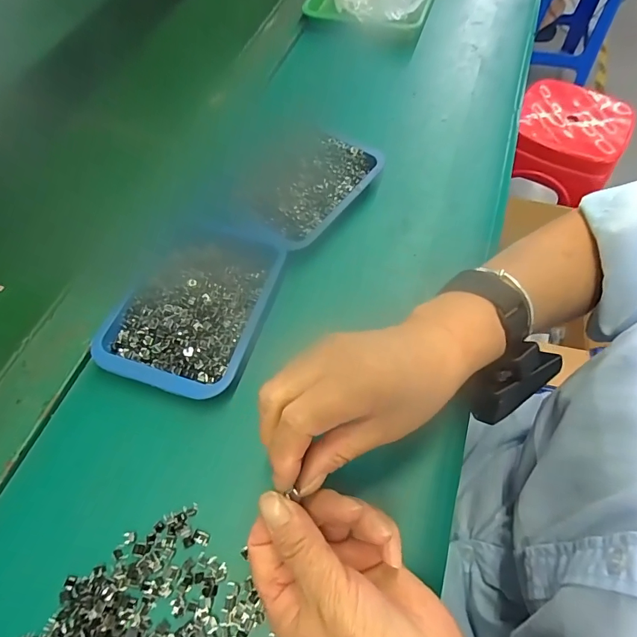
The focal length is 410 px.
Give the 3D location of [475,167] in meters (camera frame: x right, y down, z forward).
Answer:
(0.170, -0.163, 0.444)

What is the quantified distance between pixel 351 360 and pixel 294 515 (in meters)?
0.083

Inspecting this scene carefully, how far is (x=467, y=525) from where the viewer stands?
385 mm

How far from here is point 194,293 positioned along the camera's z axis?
0.346 m

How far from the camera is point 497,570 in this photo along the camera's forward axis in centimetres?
33.8

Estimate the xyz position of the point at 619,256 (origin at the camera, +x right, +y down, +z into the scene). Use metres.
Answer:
(0.198, -0.041, 0.270)

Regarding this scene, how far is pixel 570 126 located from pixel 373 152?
0.827m

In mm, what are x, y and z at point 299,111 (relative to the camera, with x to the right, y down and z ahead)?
(-28, -304, 604)

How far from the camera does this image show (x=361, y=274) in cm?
37.3

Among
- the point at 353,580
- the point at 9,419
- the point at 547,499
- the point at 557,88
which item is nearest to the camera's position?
the point at 353,580

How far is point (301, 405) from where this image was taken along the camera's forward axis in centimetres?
19.7

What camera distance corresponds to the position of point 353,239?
0.385m

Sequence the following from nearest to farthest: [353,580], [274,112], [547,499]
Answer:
[353,580], [547,499], [274,112]

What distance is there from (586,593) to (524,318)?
0.152 meters

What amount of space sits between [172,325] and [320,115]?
1.391 feet

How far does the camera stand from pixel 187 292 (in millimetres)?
346

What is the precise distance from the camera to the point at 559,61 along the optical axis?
161.4 cm

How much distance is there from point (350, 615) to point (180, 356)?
0.207 m

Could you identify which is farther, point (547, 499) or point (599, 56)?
point (599, 56)

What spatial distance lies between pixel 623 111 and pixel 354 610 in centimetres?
125.3

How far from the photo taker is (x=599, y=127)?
0.964 metres

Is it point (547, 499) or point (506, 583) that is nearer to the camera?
point (547, 499)
